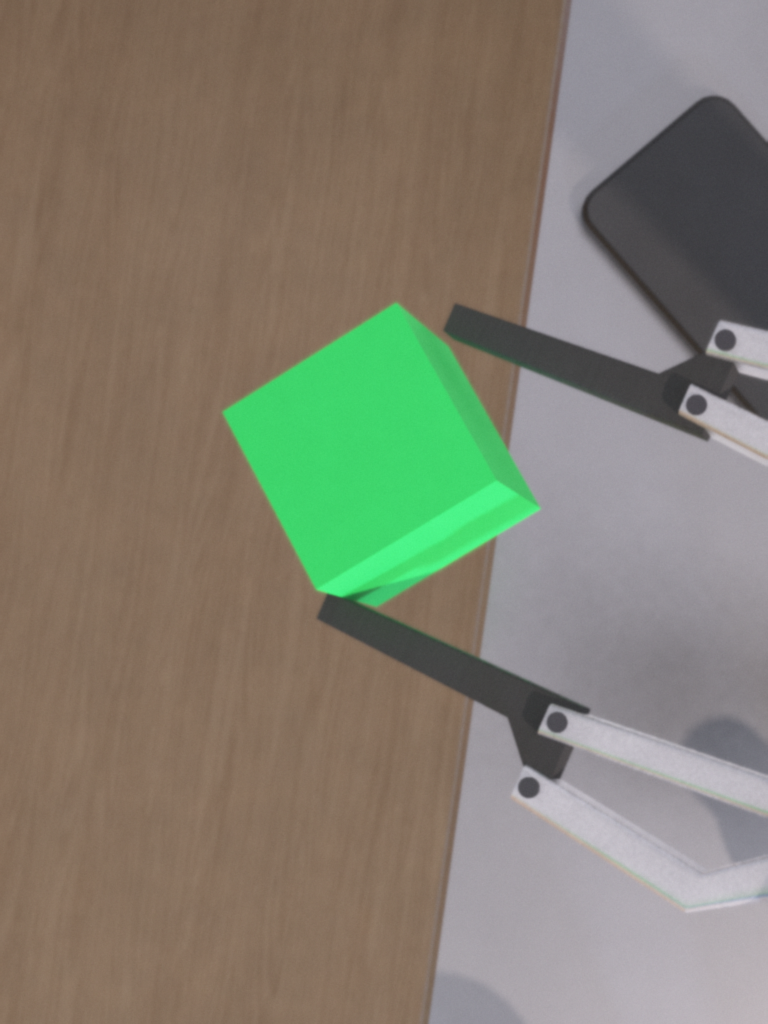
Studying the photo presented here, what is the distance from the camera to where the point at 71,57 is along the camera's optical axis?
53.42 inches

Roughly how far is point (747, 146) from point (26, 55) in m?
0.773

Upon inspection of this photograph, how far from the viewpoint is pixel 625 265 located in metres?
0.708

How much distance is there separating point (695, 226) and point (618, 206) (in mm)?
29

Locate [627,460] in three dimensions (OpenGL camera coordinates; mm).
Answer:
(89, 19, -711)

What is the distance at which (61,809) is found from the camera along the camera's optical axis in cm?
131.9

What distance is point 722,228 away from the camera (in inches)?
27.90

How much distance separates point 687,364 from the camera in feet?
1.365

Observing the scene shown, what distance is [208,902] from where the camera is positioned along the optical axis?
4.313 ft

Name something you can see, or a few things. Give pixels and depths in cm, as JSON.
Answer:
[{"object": "block", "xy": [380, 459], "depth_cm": 41.4}]

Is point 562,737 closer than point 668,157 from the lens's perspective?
Yes

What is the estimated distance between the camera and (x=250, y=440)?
423 mm

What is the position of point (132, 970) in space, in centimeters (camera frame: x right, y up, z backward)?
(-16.9, -30.8, -131.1)

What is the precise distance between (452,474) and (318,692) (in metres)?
0.926

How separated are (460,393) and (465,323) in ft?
0.051

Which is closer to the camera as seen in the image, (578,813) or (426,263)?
(578,813)

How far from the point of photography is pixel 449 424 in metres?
0.411

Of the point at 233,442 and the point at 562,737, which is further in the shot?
the point at 233,442
